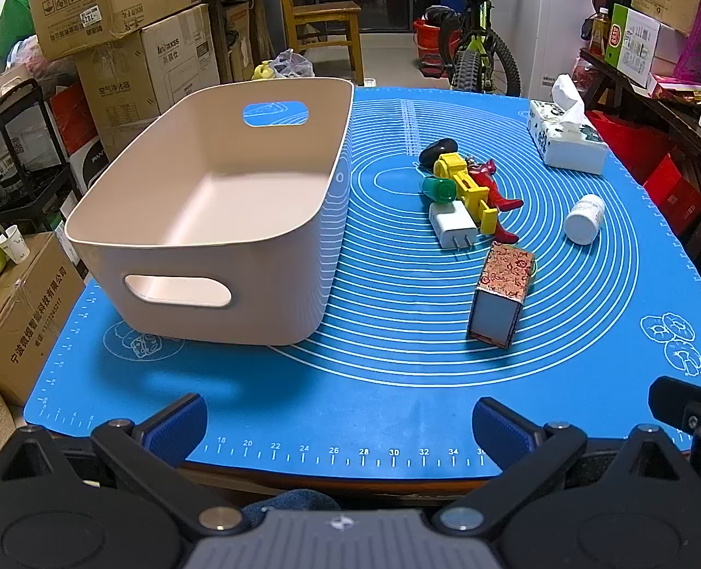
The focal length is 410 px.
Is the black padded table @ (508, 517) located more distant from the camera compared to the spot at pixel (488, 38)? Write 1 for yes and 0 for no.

not found

Next, the distance between the spot at pixel (597, 69) and the spot at pixel (307, 79). Answer in mm.

1219 millimetres

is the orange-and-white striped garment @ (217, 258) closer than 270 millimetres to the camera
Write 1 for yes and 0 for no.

orange-and-white striped garment not visible

